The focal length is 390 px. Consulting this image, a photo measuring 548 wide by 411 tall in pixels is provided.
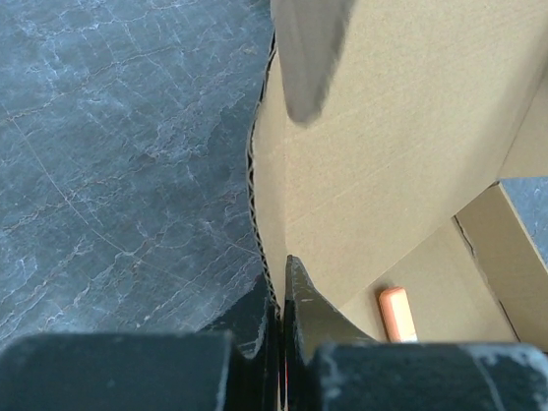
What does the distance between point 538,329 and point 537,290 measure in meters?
0.045

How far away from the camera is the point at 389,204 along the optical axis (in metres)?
0.225

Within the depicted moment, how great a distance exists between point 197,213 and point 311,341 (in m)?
0.227

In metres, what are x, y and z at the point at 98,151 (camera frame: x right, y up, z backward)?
(-0.121, 0.037, -0.272)

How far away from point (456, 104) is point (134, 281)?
0.756 ft

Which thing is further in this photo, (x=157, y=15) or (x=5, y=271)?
(x=157, y=15)

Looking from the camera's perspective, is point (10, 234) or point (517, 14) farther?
point (10, 234)

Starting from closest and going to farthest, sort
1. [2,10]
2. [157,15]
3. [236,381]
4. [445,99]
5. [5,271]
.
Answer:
[236,381] < [445,99] < [5,271] < [2,10] < [157,15]

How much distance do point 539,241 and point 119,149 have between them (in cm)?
45.4

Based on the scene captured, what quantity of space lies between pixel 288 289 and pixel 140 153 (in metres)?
0.211

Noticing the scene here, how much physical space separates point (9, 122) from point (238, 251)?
174 millimetres

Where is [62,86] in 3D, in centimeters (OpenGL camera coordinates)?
(-14.6, 8.3, -27.3)

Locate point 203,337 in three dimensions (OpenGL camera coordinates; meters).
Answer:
(-0.007, -0.012, -0.035)

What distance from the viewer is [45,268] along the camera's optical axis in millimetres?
244

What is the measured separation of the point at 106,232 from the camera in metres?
0.262

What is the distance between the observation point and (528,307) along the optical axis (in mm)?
353

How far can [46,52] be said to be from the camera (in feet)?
0.899

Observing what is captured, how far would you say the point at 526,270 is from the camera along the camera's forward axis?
341 millimetres

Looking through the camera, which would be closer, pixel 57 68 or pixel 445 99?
pixel 445 99

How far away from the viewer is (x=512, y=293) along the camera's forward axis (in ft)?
1.184

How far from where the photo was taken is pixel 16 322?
232mm

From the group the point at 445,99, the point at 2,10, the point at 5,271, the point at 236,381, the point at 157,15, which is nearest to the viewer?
the point at 236,381

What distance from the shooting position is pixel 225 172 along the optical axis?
11.99 inches
